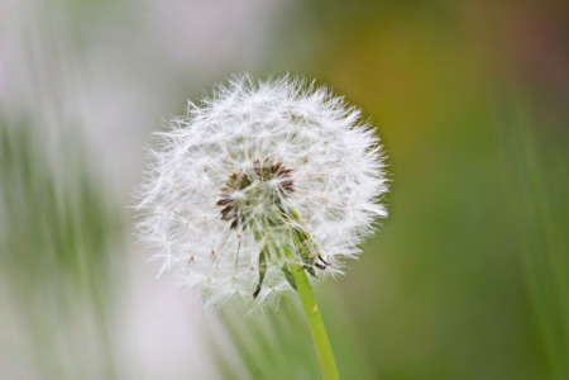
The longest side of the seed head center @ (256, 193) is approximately 13 mm.
